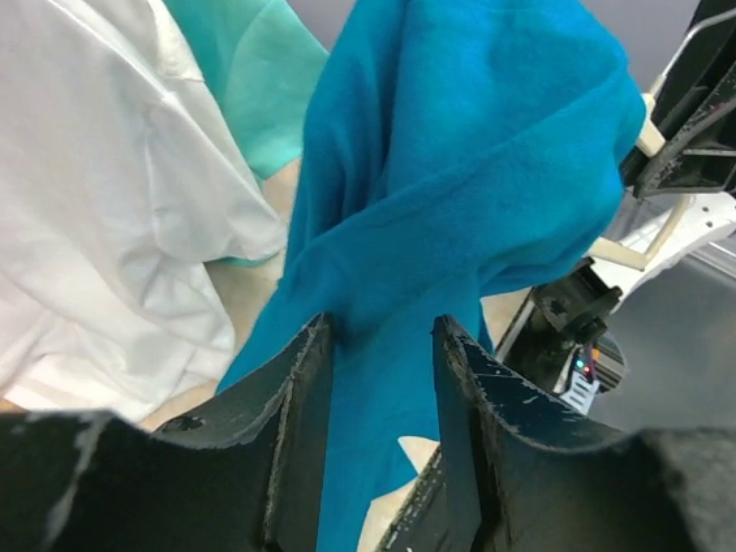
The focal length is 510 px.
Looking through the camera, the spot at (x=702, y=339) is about 69.5 cm away.
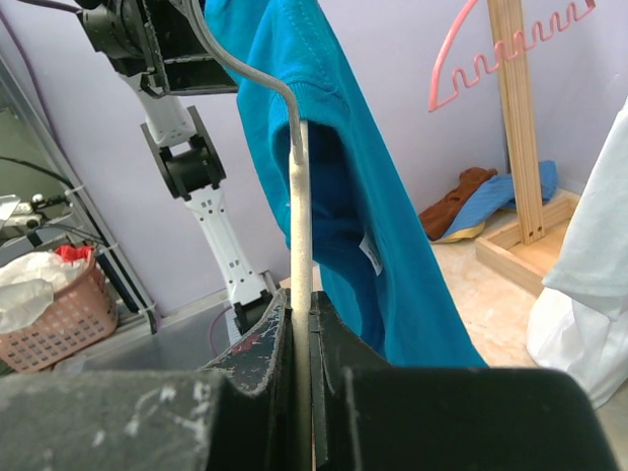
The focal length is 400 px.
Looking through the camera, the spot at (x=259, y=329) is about 9.9 cm away.
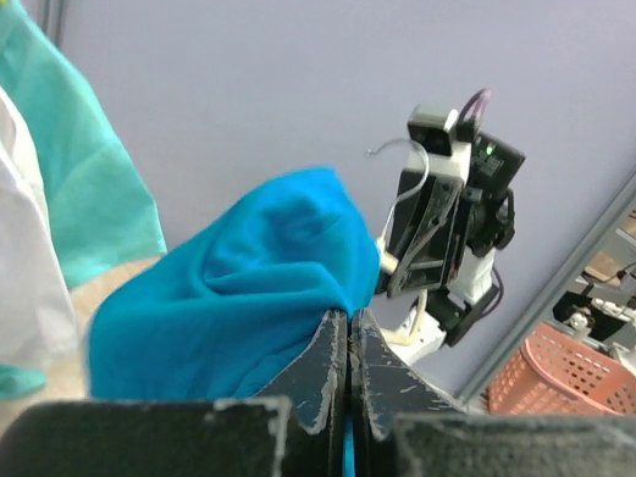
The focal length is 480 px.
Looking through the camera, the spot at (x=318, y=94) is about 82.9 cm away.
